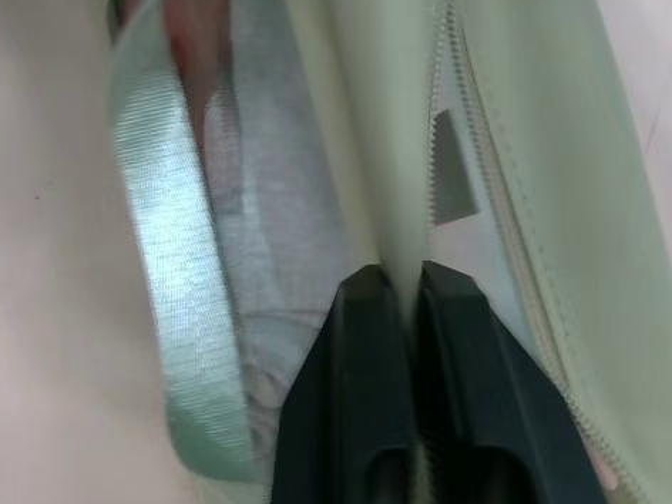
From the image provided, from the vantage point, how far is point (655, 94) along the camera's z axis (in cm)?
38.5

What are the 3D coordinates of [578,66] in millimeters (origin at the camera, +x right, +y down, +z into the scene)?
(49, -38, 110)

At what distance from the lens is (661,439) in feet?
0.369

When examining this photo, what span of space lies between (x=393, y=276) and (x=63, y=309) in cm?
15.6

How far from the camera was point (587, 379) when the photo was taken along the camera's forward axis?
4.35 inches

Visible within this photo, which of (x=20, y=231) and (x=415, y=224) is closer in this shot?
(x=415, y=224)

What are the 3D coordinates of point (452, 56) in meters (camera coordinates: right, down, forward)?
(0.023, -0.038, 0.107)

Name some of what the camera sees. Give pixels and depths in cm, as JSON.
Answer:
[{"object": "zipper", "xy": [460, 64], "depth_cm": 10.8}]

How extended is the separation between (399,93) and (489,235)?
0.035 metres

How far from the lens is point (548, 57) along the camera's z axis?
0.111m

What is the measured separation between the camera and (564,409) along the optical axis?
0.217 ft

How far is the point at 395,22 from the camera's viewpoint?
0.288 ft

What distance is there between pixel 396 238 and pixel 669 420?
2.82 inches

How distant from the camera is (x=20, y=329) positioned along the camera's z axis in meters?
0.194

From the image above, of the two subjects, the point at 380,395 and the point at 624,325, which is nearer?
the point at 380,395

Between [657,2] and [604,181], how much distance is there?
1.281 feet

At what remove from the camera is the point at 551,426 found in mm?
64

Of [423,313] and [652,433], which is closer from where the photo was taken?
[423,313]
